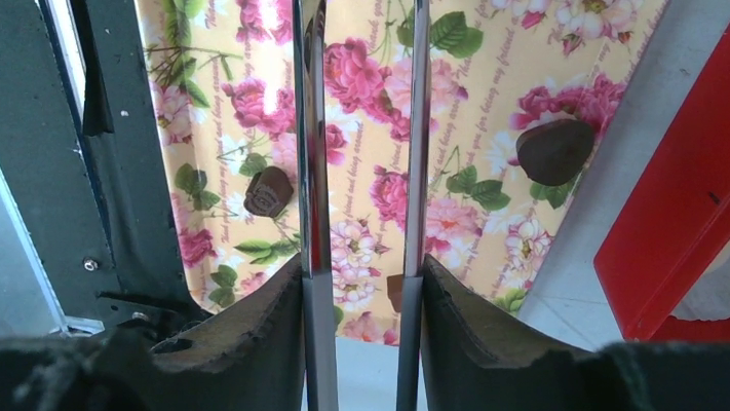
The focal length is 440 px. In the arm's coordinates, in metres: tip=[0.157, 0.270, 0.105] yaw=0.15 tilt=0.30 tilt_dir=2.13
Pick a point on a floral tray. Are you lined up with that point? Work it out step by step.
Floral tray: pixel (540, 31)
Where the gripper would land: (386, 136)
Offset right in the image ≈ 0.067 m
Offset up in the image ≈ 0.053 m
Image right, in the arm's axes = (cos(yaw), sin(yaw)) = (cos(0.15), sin(0.15)) = (0.989, 0.149)
Image up, in the arm's axes = (-sin(yaw), cos(yaw)) = (-0.149, 0.989)
Move = offset right · image right + offset up · image up = 0.067 · (0.989, 0.149) + 0.053 · (-0.149, 0.989) = (0.058, 0.062) m
New position = tip + move = (0.157, 0.270) + (0.058, 0.062) = (0.215, 0.332) m
Distance to move = √(0.058² + 0.062²) = 0.085 m
Lined up (within 0.02 m)? 0.085 ≥ 0.02, so no
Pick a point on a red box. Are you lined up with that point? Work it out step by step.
Red box: pixel (724, 154)
Where the gripper would land: (386, 136)
Offset right in the image ≈ 0.138 m
Offset up in the image ≈ 0.016 m, ignoring height (the point only appears below the landing spot because of the viewpoint)
Image right, in the arm's axes = (cos(yaw), sin(yaw)) = (cos(0.15), sin(0.15)) = (0.989, 0.149)
Image up, in the arm's axes = (-sin(yaw), cos(yaw)) = (-0.149, 0.989)
Move = offset right · image right + offset up · image up = 0.138 · (0.989, 0.149) + 0.016 · (-0.149, 0.989) = (0.134, 0.036) m
New position = tip + move = (0.157, 0.270) + (0.134, 0.036) = (0.291, 0.306) m
Distance to move = √(0.134² + 0.036²) = 0.139 m
Lined up (within 0.02 m)? 0.139 ≥ 0.02, so no
